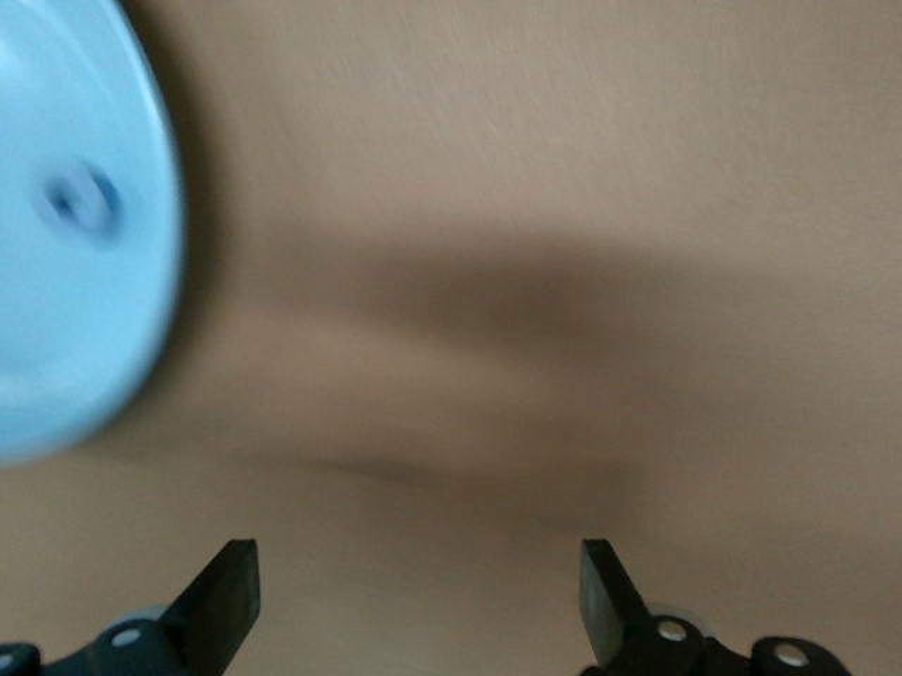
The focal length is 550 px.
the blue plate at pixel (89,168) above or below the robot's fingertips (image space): above
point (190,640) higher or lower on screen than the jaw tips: lower
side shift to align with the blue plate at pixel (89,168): 11.1cm left
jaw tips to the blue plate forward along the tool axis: 2.5cm
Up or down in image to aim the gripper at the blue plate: up
